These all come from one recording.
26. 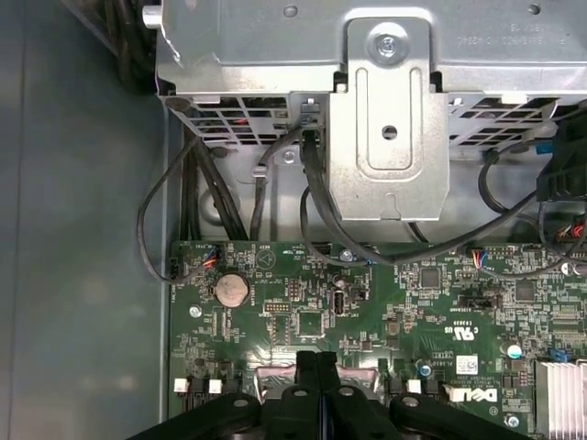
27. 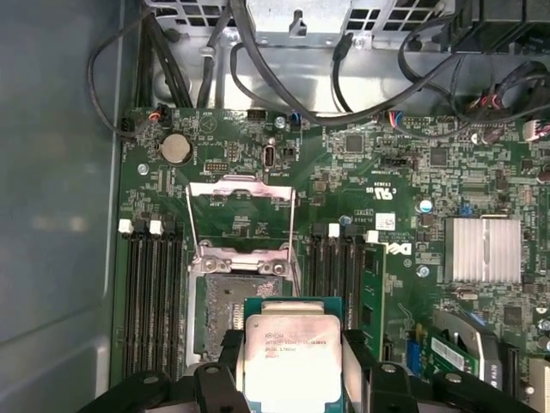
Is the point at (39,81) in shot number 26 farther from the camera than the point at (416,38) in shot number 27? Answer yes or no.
No
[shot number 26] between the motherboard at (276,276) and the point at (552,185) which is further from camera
The motherboard at (276,276)
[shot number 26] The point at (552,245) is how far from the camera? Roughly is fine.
21cm
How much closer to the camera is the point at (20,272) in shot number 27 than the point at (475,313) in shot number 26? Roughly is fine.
7cm
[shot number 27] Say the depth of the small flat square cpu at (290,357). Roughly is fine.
15cm
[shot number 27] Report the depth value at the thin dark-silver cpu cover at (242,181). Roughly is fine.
23cm
